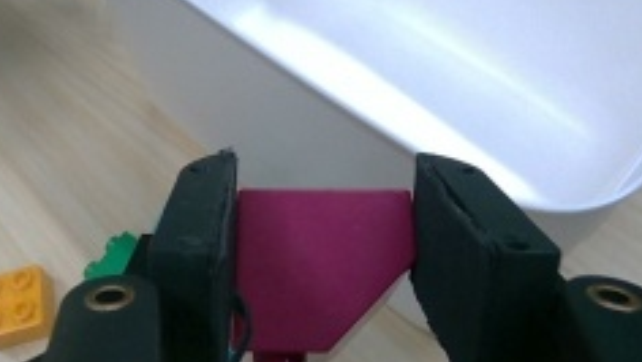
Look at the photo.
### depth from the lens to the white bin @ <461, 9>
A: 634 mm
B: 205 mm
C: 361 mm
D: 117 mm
C: 361 mm

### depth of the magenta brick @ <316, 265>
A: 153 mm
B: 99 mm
B: 99 mm

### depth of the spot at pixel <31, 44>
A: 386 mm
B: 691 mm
A: 386 mm

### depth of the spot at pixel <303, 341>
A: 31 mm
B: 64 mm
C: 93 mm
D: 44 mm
C: 93 mm

